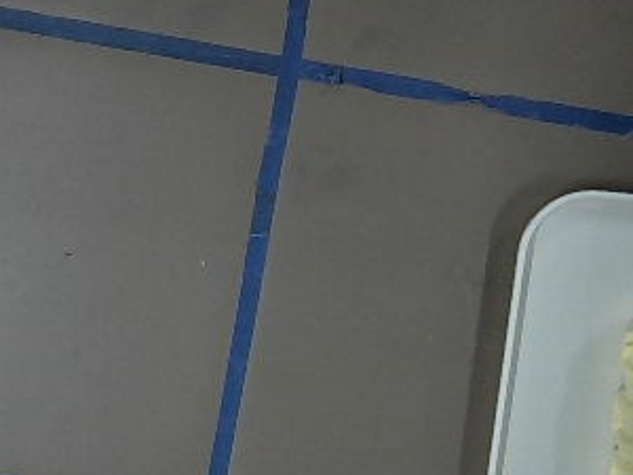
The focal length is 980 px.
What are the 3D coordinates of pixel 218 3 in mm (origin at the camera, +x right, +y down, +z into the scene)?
(-48, -113, 476)

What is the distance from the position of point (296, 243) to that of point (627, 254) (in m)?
0.171

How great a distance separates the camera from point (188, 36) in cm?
47.8

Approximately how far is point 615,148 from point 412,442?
184 mm

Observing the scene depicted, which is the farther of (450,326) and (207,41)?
(450,326)

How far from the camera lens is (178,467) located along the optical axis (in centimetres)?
51.6

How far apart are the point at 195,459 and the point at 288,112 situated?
0.188 metres

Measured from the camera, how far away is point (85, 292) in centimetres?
49.6

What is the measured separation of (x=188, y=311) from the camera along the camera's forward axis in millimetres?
502

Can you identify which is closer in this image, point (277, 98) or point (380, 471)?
point (277, 98)

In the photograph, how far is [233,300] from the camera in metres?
0.502

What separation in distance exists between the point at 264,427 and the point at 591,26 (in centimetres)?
26.2

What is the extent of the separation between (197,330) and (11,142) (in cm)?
13.2

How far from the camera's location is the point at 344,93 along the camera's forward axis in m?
0.488

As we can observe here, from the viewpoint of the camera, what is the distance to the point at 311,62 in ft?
1.590

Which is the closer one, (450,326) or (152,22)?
(152,22)

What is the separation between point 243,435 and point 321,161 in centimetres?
15.0

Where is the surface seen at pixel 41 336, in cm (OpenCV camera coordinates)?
(-14.1, 5.1, 49.8)

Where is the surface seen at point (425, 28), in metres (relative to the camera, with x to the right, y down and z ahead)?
(0.053, -0.102, 0.486)

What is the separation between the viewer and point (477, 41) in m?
0.488

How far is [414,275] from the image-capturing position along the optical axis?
0.507 m
